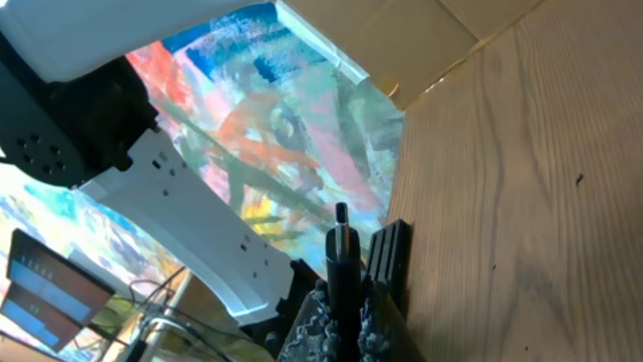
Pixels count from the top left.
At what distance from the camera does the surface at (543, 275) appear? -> Maybe 38.7 cm.
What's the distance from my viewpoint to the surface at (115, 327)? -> Roughly 209.4 cm.
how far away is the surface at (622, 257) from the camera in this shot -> Roughly 33.5 cm.
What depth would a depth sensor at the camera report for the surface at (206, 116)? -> I'd say 111.1 cm.
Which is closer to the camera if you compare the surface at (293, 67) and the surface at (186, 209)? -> The surface at (186, 209) is the nearer one.
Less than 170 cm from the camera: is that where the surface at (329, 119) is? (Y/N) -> Y
